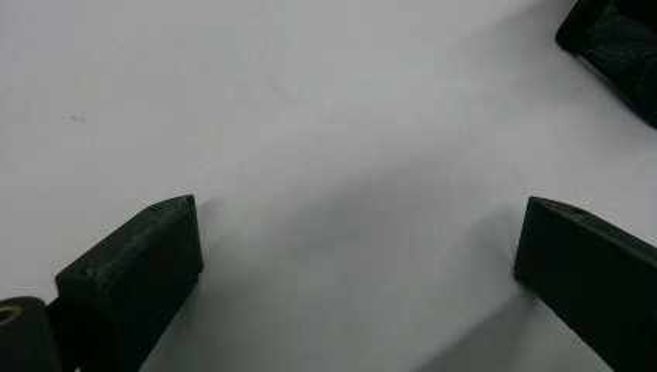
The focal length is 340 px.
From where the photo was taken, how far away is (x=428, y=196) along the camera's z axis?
111 millimetres

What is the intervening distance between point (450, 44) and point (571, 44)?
48 mm

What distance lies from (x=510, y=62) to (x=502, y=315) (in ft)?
0.328

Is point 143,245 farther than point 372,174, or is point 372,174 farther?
point 372,174

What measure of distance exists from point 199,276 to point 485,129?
110 mm

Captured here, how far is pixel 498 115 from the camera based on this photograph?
0.411ft

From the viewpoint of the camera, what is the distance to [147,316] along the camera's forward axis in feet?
0.216

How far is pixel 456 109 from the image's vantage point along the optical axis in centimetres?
12.7

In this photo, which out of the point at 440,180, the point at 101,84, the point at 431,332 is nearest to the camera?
the point at 431,332

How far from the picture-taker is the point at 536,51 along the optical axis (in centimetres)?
13.9

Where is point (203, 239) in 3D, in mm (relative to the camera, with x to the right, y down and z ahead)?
(-40, 17, 106)

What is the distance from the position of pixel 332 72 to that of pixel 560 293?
10.6 cm

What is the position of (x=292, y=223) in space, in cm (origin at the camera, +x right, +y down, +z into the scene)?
(-1.2, 1.2, 10.8)

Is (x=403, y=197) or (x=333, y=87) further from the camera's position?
(x=333, y=87)

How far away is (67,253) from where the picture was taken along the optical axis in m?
0.105

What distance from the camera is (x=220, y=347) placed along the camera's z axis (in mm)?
93

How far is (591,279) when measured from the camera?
65mm
